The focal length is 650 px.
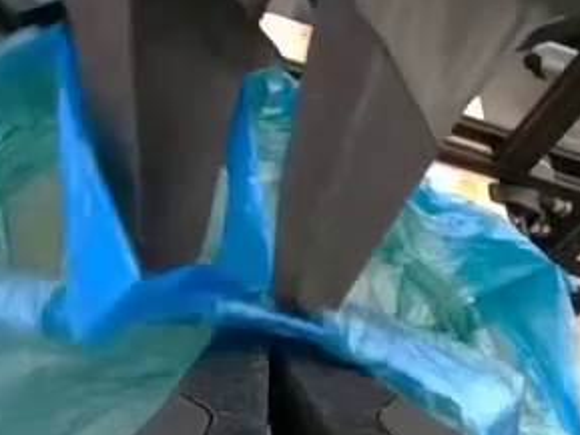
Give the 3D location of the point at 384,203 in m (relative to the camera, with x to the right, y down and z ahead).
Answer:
(0.013, -0.002, 0.093)

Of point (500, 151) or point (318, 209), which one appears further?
point (500, 151)

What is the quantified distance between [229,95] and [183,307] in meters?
0.044

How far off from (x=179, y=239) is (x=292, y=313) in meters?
0.025

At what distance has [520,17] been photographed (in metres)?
0.115

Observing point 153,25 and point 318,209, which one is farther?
point 153,25

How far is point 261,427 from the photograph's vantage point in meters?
0.066

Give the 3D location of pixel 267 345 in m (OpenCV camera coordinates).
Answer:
(-0.003, 0.018, 0.092)

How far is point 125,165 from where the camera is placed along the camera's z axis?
10.0 centimetres

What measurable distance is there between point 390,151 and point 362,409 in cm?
3.7

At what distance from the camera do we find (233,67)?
0.124 m

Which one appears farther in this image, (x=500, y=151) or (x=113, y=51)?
(x=500, y=151)

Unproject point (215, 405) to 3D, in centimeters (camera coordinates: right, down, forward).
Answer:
(-0.8, 2.1, 7.0)

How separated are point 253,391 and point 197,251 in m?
0.036

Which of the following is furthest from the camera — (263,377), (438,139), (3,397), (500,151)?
(500,151)

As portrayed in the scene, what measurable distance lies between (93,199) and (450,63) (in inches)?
2.27

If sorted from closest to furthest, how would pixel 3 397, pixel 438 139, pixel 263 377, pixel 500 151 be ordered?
pixel 263 377 < pixel 438 139 < pixel 3 397 < pixel 500 151

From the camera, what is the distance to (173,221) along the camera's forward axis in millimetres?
103

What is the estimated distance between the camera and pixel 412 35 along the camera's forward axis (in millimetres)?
91

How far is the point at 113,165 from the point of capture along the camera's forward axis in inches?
3.99

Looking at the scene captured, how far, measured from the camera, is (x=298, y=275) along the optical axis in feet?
0.284

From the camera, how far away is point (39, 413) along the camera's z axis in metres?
0.124

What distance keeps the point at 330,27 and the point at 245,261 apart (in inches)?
1.58
